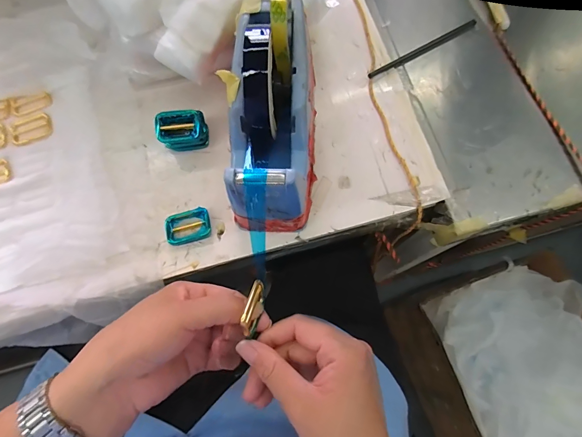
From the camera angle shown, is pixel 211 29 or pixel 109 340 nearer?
pixel 109 340

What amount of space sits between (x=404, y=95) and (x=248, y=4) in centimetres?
18.5

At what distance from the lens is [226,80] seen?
0.988ft

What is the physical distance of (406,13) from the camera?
30.60 inches

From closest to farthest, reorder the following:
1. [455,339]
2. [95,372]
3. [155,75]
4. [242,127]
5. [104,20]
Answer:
[95,372] → [242,127] → [104,20] → [155,75] → [455,339]

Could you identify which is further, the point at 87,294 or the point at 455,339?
the point at 455,339

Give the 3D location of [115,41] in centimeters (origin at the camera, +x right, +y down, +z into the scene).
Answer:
(-17.8, -17.9, 34.9)

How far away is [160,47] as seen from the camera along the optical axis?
1.053 ft

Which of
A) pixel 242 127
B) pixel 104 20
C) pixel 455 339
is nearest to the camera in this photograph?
pixel 242 127

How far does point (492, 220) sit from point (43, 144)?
1.593 feet

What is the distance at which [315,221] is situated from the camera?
0.348m

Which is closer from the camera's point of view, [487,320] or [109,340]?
[109,340]

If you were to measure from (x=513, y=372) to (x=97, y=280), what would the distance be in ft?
2.366

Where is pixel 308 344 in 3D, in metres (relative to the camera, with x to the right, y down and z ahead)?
(0.013, 0.097, 0.266)

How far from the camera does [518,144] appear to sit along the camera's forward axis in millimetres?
352

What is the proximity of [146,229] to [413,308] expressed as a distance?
0.599 metres

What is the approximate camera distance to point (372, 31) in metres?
0.402

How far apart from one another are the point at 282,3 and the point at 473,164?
0.784ft

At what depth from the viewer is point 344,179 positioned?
1.180ft

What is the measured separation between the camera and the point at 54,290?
1.081 feet

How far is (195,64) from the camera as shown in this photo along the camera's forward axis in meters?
0.328

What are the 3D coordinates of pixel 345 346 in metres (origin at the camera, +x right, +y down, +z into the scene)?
(0.041, 0.095, 0.254)

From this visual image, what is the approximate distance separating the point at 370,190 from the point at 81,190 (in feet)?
0.964
